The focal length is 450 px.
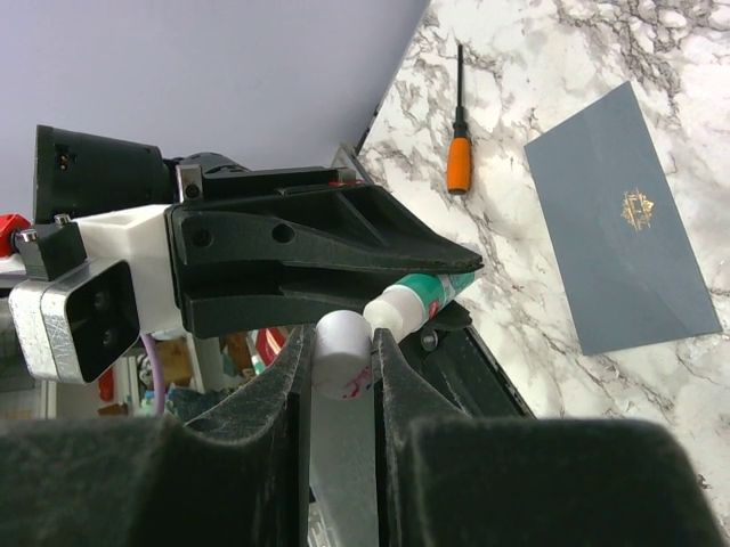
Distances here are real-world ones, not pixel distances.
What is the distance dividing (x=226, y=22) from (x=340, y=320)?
1.837 feet

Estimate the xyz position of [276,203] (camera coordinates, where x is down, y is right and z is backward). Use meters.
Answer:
(-0.033, -0.041, -0.200)

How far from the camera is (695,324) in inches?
13.40

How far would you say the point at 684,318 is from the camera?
13.63 inches

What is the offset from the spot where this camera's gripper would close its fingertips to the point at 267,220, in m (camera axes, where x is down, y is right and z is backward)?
(-0.042, -0.035, -0.033)

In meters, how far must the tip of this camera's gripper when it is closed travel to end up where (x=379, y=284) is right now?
0.054

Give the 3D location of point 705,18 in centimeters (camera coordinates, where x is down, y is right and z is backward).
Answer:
(-19.7, 25.7, -33.8)

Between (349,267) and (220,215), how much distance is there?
0.055 metres

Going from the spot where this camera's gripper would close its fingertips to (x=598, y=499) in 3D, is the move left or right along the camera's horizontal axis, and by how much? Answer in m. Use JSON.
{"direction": "right", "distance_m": 0.021}

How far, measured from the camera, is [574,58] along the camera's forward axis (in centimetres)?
42.4

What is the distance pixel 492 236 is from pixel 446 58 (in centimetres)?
24.4

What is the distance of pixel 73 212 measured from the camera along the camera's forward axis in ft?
0.721

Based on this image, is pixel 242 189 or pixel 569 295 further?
pixel 569 295

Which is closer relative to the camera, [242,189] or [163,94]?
[242,189]

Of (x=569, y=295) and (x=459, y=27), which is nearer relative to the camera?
(x=569, y=295)

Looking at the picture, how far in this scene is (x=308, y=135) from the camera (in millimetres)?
723

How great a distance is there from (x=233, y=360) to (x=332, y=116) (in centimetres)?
214.4

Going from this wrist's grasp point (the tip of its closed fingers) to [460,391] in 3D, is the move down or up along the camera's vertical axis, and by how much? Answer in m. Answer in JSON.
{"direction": "down", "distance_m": 0.119}

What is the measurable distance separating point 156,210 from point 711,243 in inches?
14.87

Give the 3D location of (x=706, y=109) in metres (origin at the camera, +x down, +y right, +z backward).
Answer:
(-0.127, 0.258, -0.337)

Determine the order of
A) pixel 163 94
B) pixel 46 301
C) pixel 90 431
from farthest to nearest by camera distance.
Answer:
1. pixel 163 94
2. pixel 46 301
3. pixel 90 431

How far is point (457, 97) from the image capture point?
0.541 meters

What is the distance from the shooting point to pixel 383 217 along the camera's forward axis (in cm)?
21.8

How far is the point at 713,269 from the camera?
332 mm

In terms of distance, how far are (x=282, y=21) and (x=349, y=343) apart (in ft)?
1.916

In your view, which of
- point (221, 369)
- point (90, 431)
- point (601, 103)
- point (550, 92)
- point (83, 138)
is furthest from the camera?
point (221, 369)

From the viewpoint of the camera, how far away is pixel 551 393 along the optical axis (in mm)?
441
